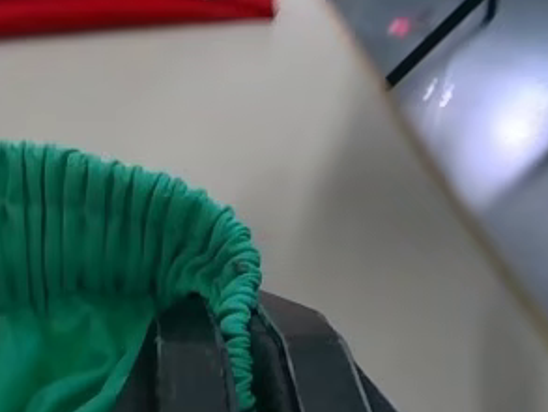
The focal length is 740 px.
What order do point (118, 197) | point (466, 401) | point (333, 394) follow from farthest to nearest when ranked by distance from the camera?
point (466, 401)
point (118, 197)
point (333, 394)

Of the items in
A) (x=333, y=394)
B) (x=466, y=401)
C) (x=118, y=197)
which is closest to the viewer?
(x=333, y=394)

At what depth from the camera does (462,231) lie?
0.268 metres

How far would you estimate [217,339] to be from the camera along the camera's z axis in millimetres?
74

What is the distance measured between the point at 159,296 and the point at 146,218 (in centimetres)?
1.1

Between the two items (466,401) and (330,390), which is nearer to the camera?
(330,390)

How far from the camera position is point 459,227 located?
0.268 m

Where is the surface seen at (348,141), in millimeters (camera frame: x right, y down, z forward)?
(27, -24, 293)

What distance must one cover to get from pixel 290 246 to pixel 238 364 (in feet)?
0.526

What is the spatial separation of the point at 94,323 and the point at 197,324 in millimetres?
33

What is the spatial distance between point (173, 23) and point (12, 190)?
23.5 centimetres

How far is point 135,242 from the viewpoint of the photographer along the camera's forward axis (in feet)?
0.334

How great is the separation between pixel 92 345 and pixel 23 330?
0.010 meters

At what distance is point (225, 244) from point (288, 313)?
0.048 feet

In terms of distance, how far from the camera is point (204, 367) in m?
0.069

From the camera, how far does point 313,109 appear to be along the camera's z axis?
305mm

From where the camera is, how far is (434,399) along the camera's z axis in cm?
20.9

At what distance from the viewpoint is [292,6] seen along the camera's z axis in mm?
370

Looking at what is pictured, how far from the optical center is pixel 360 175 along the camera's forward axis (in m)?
0.278

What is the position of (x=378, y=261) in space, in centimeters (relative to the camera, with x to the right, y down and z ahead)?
(3.3, 1.8, 24.4)

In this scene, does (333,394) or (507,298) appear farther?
(507,298)

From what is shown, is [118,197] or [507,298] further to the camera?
[507,298]

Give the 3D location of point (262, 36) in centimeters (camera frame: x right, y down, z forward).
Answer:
(-0.6, -7.6, 34.1)
